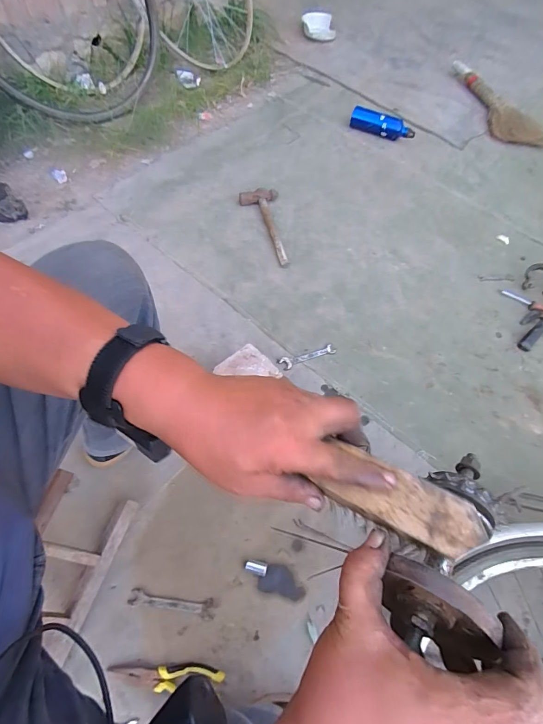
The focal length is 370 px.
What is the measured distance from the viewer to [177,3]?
1.521 metres

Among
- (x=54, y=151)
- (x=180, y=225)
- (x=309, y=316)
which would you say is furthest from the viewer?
(x=54, y=151)

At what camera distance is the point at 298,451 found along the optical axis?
238mm

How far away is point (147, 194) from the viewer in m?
1.184

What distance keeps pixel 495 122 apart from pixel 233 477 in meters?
1.757

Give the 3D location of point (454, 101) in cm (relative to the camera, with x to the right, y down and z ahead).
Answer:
(73.7, -104.3, 145.5)

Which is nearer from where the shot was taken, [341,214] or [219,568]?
[219,568]

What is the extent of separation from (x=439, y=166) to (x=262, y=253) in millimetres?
754

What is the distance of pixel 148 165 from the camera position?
1.255 metres

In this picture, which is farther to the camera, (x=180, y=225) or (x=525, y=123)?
(x=525, y=123)

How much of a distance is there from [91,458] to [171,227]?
0.709 meters

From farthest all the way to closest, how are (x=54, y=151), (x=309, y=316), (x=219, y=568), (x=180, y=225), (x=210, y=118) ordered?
(x=210, y=118) → (x=54, y=151) → (x=180, y=225) → (x=309, y=316) → (x=219, y=568)

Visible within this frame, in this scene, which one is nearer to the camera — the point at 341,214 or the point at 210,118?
the point at 341,214

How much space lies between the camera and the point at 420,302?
1.035 meters

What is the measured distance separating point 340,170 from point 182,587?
127.8 cm

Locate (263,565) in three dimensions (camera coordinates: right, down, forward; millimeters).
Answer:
(-14, 389, 700)

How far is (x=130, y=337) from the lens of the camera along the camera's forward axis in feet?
0.855

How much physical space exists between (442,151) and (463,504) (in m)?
1.458

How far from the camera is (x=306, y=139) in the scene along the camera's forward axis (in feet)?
4.457

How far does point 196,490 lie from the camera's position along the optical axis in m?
0.772

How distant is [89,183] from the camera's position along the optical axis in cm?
120.7

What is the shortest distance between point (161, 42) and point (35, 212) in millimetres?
904

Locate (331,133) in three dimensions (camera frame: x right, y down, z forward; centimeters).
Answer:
(22.5, -85.2, 136.0)
